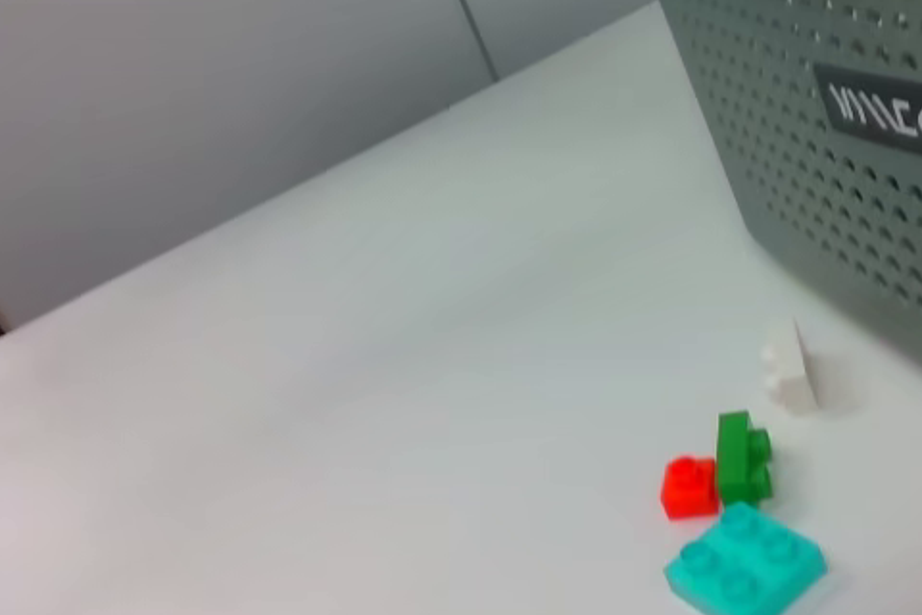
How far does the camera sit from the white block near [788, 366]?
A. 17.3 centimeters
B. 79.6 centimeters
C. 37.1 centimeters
C. 37.1 centimeters
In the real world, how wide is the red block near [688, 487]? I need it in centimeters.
1.6 centimeters
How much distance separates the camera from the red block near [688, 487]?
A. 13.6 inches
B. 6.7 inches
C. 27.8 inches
A. 13.6 inches
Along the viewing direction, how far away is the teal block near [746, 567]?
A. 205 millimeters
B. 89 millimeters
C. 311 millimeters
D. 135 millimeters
C. 311 millimeters
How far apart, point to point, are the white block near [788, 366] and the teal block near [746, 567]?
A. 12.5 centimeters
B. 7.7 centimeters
B. 7.7 centimeters
